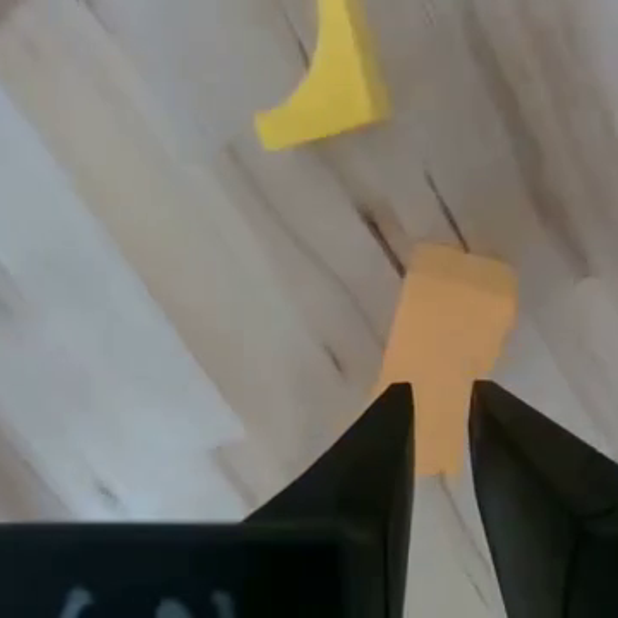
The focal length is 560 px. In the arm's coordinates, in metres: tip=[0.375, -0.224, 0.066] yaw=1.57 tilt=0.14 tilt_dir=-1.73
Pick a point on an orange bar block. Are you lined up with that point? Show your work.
Orange bar block: at (459, 297)
Where the gripper would land: (453, 313)
Offset right in the picture ≈ 0.002 m
Offset up in the picture ≈ 0.004 m
Picture right, in the arm's axes = (cos(yaw), sin(yaw)) = (cos(1.57), sin(1.57)) = (0.001, 1.000)
Picture up, in the arm's axes = (-sin(yaw), cos(yaw)) = (-1.000, 0.001)
Move = offset right × picture right + offset up × picture up = 0.002 × (0.001, 1.000) + 0.004 × (-1.000, 0.001) = (-0.004, 0.002) m
Goal = tip + move = (0.375, -0.224) + (-0.004, 0.002) = (0.371, -0.222) m
Distance to move = √((-0.004)² + 0.002²) = 0.004 m
Lined up (within 0.02 m)? 0.004 < 0.02, so yes
